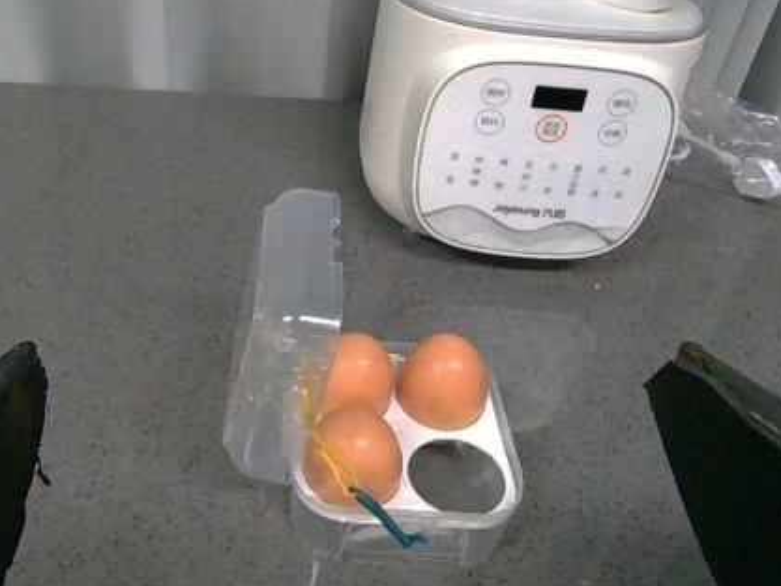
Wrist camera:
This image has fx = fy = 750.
To aim directly at the box @ (420, 525), the end effector must shift, in its own camera frame, down.
To center on the box @ (420, 525), the arm must translate right.
The box @ (420, 525) has a depth from the camera of 11.4 inches.
